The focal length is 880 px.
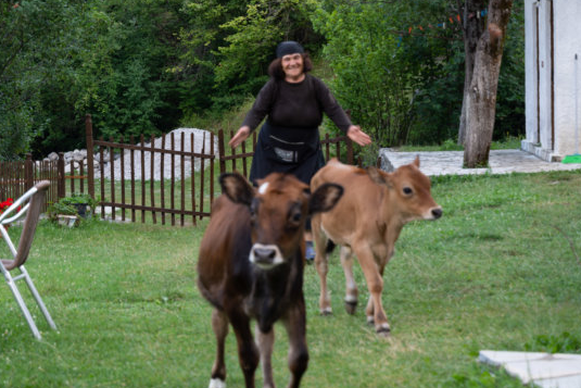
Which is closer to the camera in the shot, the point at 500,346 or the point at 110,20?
the point at 500,346

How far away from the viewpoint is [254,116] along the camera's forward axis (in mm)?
6433

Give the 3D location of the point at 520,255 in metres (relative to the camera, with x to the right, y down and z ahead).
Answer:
(2.24, 0.60, 8.59)

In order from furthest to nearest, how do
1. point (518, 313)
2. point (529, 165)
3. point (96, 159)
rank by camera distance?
1. point (96, 159)
2. point (529, 165)
3. point (518, 313)

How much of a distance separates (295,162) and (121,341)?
2039 millimetres

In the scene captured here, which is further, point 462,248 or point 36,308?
point 462,248

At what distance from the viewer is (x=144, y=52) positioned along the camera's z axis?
33808 millimetres

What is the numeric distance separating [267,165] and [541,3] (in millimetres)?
10724

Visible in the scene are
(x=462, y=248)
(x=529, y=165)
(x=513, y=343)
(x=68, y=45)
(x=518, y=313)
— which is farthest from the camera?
(x=68, y=45)

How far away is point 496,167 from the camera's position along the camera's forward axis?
577 inches

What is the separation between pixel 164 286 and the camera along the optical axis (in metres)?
8.15

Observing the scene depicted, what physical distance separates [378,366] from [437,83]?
17.2m

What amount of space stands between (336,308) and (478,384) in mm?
2790

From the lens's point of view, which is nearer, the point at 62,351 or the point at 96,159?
the point at 62,351

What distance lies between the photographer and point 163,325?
254 inches

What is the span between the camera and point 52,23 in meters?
15.9

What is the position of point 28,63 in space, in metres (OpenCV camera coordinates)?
(-5.15, -2.56, 17.09)

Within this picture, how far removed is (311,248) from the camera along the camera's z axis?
891cm

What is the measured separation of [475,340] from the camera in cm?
559

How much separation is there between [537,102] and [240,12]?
55.7 feet

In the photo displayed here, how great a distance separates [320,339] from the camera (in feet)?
19.2

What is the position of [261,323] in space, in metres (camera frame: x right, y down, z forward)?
(-0.13, 0.59, 4.02)

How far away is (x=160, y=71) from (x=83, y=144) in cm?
417
